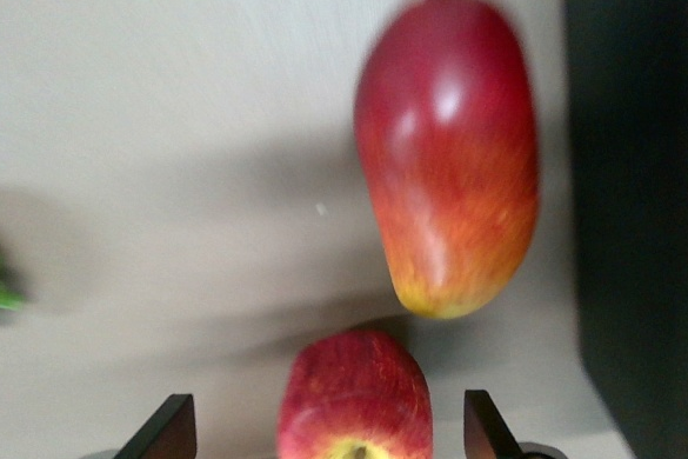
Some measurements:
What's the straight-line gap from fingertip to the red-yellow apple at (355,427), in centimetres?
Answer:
1.5 centimeters.
